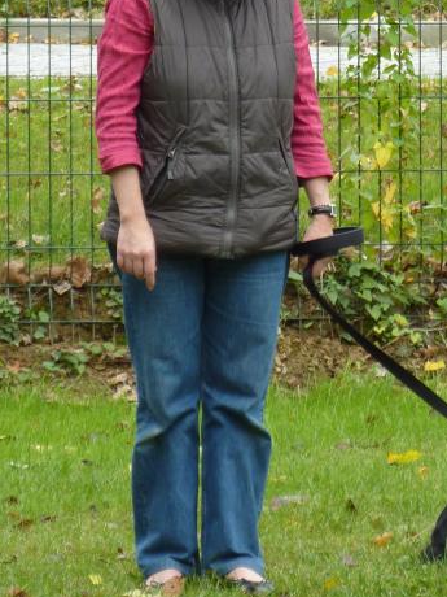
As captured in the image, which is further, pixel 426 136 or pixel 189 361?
pixel 426 136

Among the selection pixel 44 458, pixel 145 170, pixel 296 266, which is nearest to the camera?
pixel 145 170

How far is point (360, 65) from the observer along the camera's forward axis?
15.7 metres

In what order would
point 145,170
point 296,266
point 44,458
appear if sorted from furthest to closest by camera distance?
1. point 296,266
2. point 44,458
3. point 145,170

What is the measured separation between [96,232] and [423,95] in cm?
163

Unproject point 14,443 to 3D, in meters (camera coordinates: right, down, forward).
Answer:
(-0.81, 0.56, 13.86)

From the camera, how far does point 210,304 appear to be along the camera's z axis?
404 inches

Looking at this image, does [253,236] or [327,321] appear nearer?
[253,236]

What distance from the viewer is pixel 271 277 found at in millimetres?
10213

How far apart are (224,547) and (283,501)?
6.28 ft

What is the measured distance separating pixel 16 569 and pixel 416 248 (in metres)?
5.27

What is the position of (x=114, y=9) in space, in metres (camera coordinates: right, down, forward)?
(-0.30, -0.80, 9.81)

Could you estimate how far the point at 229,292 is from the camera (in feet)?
33.3

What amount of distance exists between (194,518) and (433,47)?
5.55 meters

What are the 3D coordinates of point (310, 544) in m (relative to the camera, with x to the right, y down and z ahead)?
(0.28, 0.80, 11.59)

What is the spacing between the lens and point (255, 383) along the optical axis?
1036 cm

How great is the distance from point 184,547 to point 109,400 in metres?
4.31

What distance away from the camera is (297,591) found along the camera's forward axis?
1056 cm

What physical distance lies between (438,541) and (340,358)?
4561 mm

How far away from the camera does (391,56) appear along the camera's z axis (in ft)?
50.9

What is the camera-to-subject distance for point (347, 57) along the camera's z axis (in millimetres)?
15998

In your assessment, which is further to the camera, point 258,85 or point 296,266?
point 296,266

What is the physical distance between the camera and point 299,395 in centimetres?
1504
